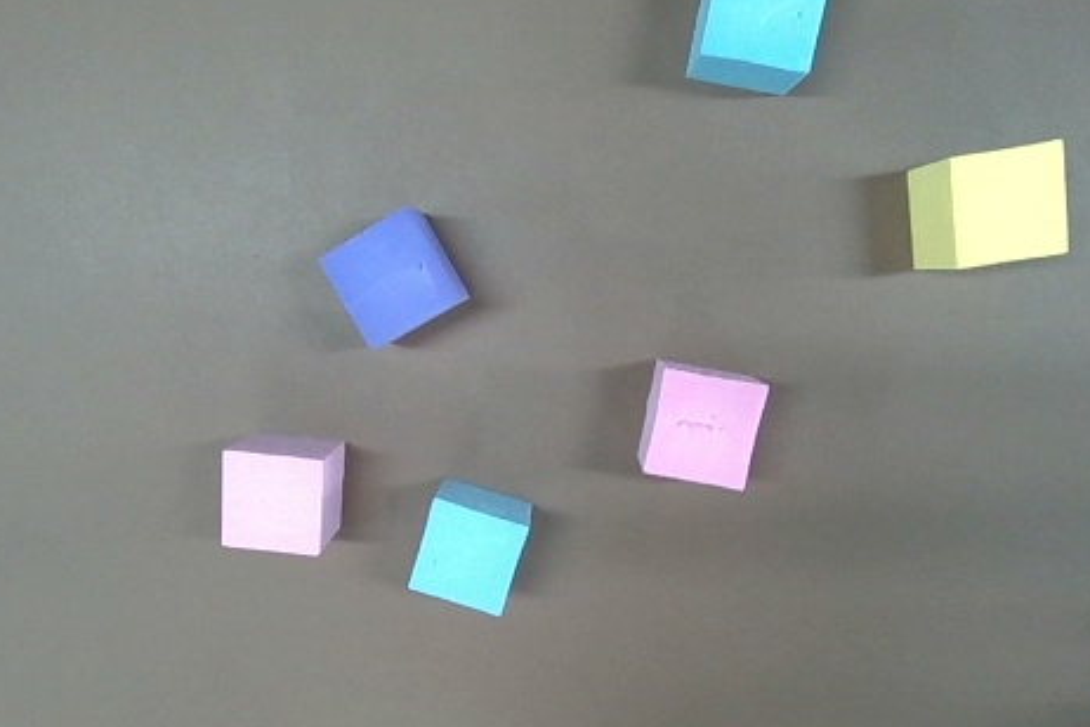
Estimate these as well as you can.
required jaw opening for the purple block at (397,282): 6 centimetres
3D dist the small pink matte foam cube at (699,430) to the purple block at (397,282): 19 centimetres
the small pink matte foam cube at (699,430) - width: 6 centimetres
the small pink matte foam cube at (699,430) range from camera: 53 centimetres
